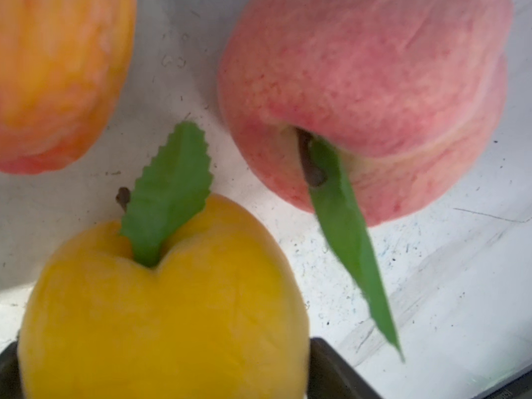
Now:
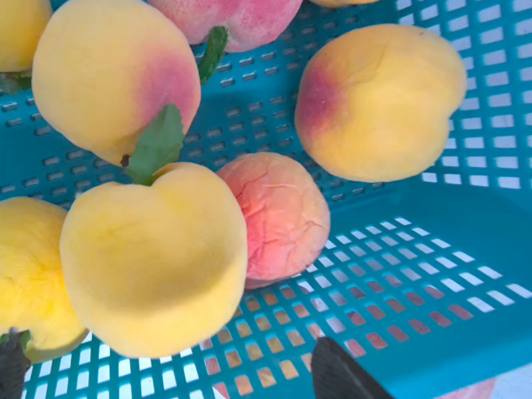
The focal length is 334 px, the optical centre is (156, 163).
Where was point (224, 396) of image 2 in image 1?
out of view
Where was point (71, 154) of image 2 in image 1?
out of view
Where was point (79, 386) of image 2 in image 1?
out of view
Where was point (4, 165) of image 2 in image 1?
out of view
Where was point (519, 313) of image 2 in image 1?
out of view
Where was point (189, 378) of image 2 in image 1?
out of view
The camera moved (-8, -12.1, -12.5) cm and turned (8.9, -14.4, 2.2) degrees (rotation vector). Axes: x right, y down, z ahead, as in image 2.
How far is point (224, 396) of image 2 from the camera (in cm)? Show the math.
Match in image 1: out of view, so can't triangulate
Estimated depth: about 14.6 cm
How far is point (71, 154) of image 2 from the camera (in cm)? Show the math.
Match in image 1: out of view, so can't triangulate
Estimated depth: about 21.0 cm
